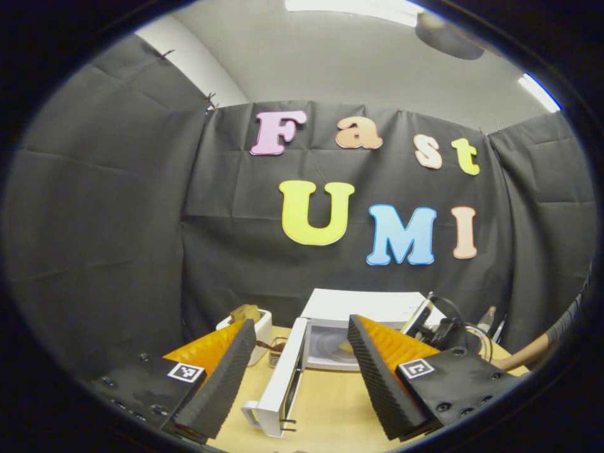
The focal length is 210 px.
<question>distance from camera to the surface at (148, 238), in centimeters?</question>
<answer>67.6</answer>
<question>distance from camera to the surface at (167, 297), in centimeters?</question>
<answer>73.2</answer>
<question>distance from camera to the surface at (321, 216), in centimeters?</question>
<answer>94.1</answer>
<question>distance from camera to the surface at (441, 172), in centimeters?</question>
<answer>92.5</answer>
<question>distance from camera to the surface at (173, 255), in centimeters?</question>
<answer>81.0</answer>
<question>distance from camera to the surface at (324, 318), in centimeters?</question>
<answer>48.5</answer>
